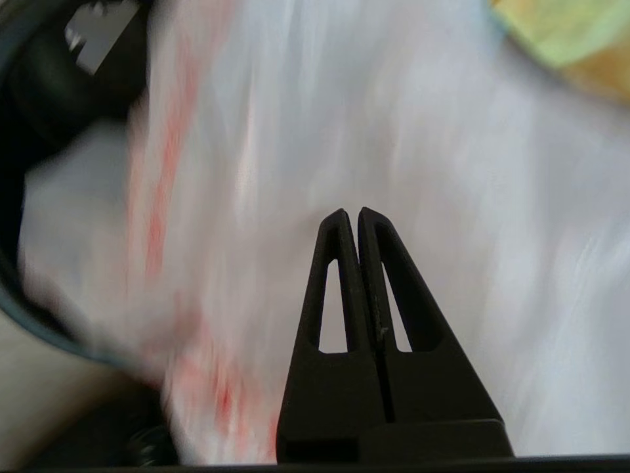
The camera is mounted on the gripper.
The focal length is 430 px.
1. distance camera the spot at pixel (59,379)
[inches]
22.2 in
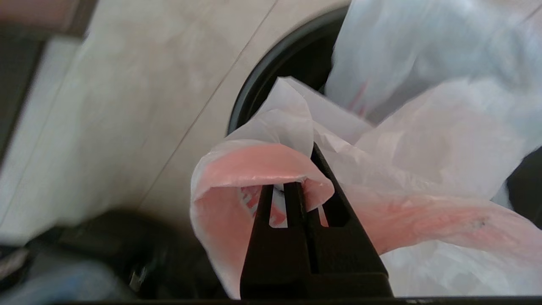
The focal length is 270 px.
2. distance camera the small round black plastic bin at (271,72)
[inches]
9.1 in
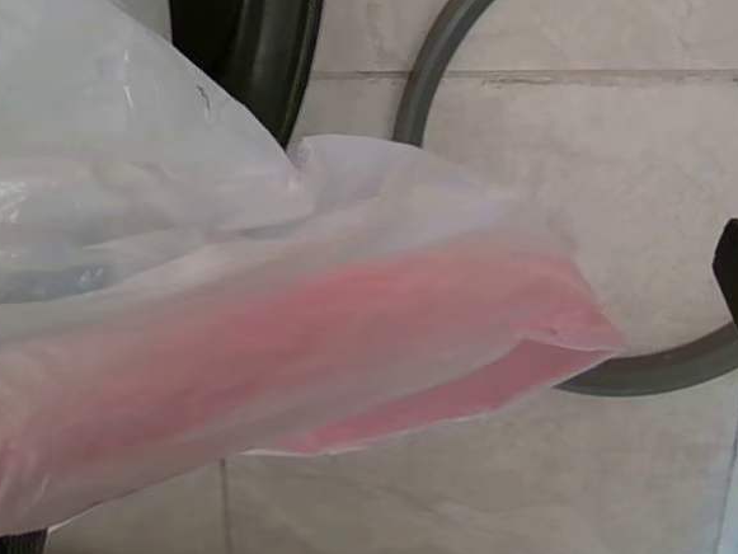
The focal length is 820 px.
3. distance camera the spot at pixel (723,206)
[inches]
16.9 in
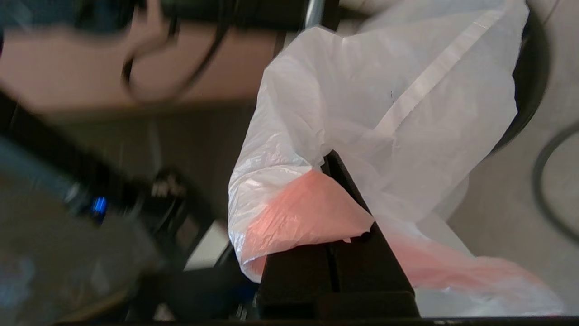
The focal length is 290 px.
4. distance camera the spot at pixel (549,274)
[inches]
21.9 in
